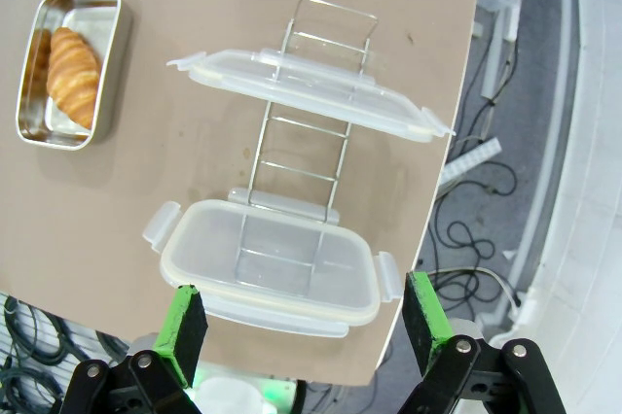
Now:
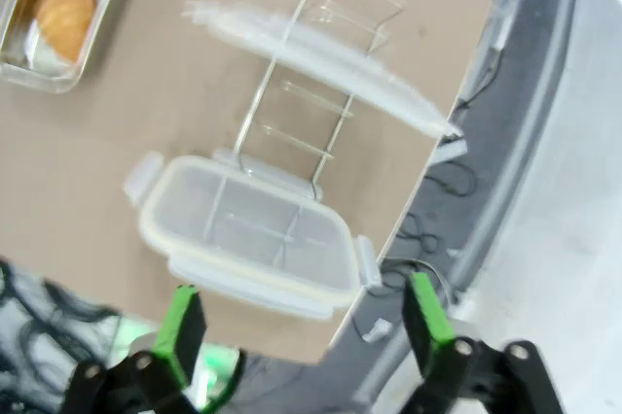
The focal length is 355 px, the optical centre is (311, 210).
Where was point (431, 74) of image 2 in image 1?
[428, 78]
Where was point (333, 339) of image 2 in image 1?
[380, 361]
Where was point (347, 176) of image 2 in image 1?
[364, 195]
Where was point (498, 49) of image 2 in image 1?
[512, 39]
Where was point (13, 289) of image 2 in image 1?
[69, 345]
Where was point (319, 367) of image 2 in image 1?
[389, 391]
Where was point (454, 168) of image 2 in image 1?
[492, 168]
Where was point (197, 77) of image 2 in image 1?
[202, 125]
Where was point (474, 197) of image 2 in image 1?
[519, 193]
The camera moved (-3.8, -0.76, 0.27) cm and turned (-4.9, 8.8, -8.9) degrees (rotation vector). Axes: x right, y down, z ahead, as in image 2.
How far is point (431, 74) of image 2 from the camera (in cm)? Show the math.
Match in image 1: (428, 78)
Lens distortion: too large to triangulate
Depth ≈ 37.2 cm
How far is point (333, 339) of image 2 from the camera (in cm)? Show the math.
Match in image 1: (380, 361)
Lens distortion: too large to triangulate
Depth ≈ 46.8 cm
